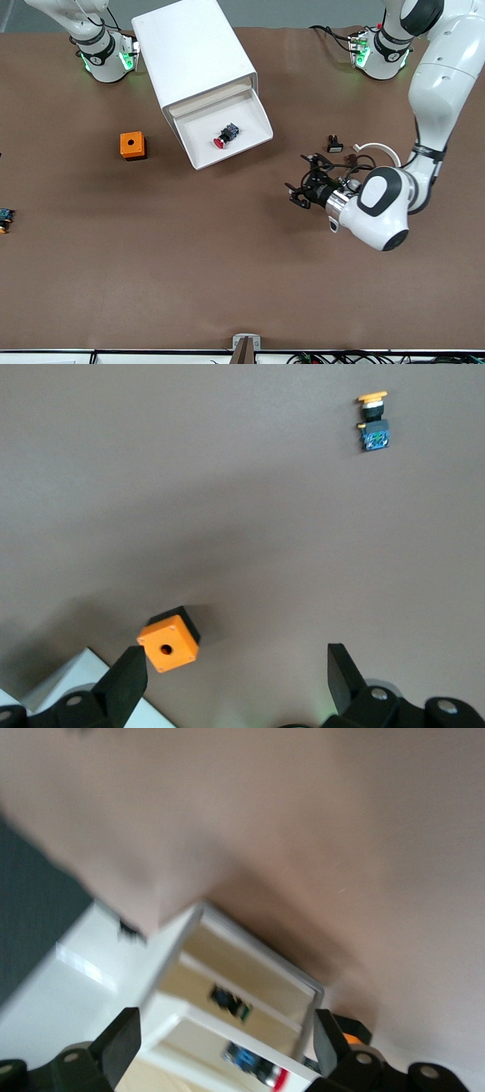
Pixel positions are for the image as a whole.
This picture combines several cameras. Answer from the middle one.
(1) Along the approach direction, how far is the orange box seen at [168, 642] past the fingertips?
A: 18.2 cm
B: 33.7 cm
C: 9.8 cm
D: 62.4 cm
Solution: B
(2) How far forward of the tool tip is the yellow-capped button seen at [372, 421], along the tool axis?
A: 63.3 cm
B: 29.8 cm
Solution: B
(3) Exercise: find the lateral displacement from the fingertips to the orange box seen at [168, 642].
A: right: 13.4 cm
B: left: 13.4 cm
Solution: B
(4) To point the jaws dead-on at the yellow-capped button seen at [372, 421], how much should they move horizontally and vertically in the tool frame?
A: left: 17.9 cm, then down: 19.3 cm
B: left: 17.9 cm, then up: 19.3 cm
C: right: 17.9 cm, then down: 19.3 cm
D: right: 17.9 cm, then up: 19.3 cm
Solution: D
